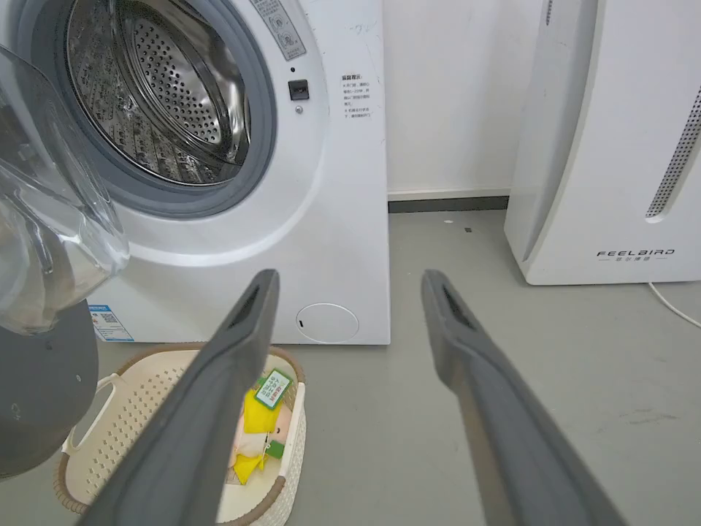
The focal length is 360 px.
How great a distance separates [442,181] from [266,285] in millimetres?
958

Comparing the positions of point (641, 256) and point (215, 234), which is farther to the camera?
point (641, 256)

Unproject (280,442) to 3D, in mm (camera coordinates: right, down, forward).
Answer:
(-101, 257, 516)

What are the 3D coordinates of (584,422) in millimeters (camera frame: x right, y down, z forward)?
(363, 248, 559)

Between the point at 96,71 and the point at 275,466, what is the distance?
773 millimetres

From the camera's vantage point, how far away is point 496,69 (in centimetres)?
80.5

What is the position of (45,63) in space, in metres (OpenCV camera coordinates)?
(-0.392, -0.256, 0.436)

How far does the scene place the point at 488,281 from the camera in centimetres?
82.3

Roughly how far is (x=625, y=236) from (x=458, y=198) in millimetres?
427

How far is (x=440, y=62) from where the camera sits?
803 millimetres

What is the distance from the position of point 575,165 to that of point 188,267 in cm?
65.0

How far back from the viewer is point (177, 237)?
0.562 metres

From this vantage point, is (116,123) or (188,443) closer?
(188,443)

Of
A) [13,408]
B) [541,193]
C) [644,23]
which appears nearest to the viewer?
[13,408]

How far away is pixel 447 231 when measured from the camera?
98.4 centimetres

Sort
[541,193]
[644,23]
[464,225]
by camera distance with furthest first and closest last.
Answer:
1. [464,225]
2. [541,193]
3. [644,23]

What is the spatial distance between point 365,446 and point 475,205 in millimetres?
727

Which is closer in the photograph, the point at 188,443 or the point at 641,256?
the point at 188,443

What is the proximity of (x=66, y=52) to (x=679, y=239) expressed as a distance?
104.3cm

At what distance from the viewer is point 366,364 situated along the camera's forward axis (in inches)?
26.88

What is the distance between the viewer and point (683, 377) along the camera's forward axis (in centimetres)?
59.5

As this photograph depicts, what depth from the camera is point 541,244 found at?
707 mm

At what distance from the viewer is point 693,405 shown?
1.829 feet
